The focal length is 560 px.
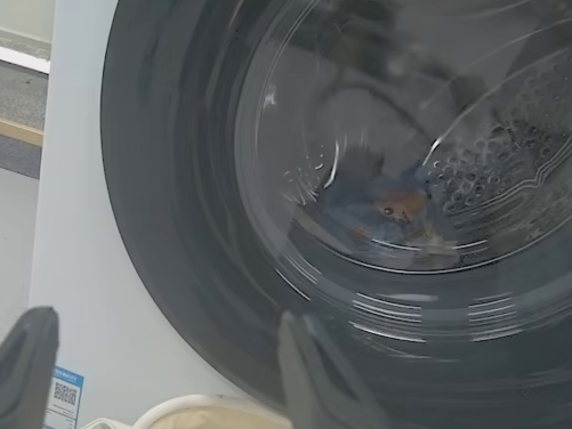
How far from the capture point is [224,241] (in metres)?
0.464

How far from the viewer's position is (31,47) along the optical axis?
4.909ft

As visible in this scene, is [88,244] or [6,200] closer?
[88,244]

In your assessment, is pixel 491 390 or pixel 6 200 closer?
pixel 491 390

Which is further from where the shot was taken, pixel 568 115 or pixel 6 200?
pixel 6 200

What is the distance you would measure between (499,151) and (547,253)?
91mm

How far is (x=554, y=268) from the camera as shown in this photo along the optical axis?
1.559 ft

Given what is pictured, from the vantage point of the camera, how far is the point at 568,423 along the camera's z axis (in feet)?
1.529

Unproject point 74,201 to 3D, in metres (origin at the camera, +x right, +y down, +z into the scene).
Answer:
(-0.186, -0.013, 0.479)

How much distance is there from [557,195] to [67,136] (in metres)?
0.380

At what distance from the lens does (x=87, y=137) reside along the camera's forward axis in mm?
449

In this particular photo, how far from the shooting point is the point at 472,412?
47.9cm

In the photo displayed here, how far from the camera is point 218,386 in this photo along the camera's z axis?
544 millimetres

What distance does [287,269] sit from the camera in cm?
50.5

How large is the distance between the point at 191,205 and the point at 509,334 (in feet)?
0.897

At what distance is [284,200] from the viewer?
48.7 centimetres

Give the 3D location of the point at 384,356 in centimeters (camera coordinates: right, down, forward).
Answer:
(8.0, 12.0, 49.0)

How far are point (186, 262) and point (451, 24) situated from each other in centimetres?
25.5

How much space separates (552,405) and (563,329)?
6.1 cm

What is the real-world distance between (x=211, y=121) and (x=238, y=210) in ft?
0.259

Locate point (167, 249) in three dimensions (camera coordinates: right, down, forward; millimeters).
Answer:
(-97, 28, 451)
